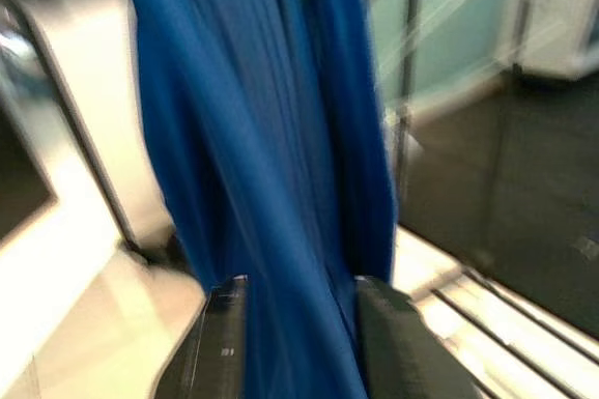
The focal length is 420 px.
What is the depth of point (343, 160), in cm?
12.2
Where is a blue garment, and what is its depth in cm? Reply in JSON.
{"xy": [271, 202], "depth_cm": 9.1}
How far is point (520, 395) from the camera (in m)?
0.815
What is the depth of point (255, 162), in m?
0.094
